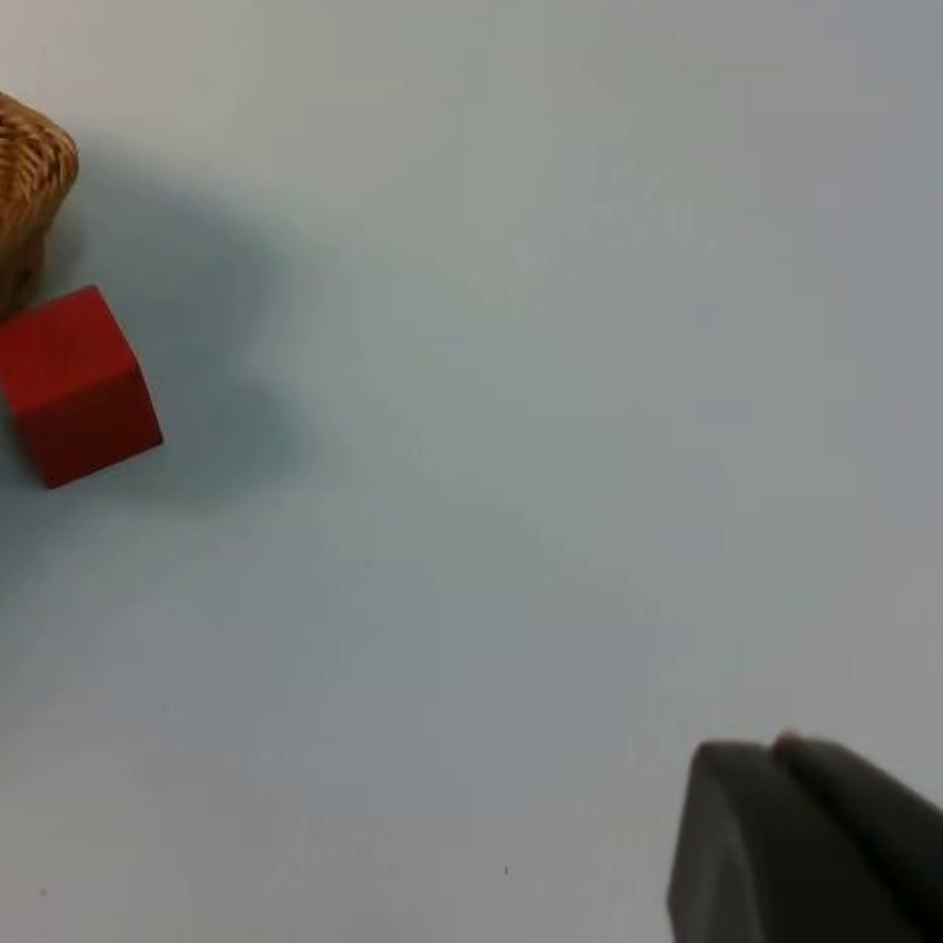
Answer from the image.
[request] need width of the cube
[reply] 4.8 centimeters
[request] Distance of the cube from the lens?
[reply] 44.8 centimeters
